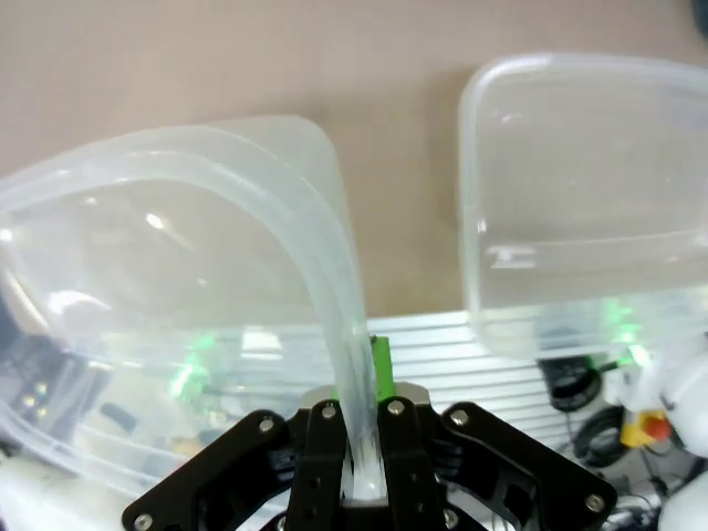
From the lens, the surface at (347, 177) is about 33.4 centimeters away.
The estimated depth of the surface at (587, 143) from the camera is 29.3 centimeters.
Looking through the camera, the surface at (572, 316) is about 37.1 centimeters away.
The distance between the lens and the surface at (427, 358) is 41.2 centimeters.
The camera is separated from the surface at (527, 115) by 29.1 centimeters.
